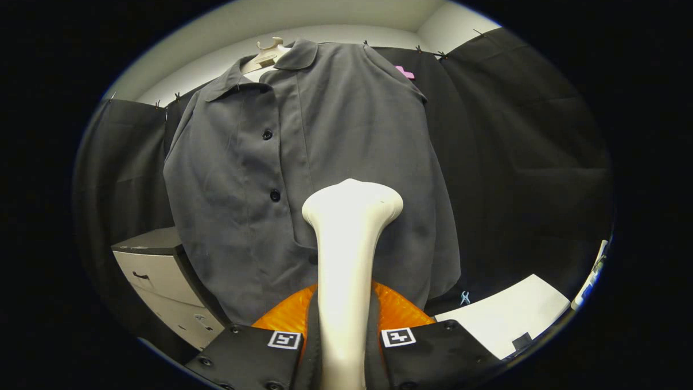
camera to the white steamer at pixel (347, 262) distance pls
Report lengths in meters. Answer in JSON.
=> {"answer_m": 0.113}
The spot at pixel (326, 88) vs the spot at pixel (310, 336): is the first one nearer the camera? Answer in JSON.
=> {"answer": false}
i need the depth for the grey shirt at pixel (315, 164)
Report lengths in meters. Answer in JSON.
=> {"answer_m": 0.239}
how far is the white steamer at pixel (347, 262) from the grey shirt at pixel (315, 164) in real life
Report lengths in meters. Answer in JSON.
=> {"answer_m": 0.163}
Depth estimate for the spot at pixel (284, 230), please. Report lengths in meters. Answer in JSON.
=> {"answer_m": 0.234}
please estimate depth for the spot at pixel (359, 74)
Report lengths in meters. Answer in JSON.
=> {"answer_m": 0.245}
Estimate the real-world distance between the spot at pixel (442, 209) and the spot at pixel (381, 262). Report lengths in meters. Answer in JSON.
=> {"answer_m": 0.118}
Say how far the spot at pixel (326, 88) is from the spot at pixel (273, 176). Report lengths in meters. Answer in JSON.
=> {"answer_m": 0.178}
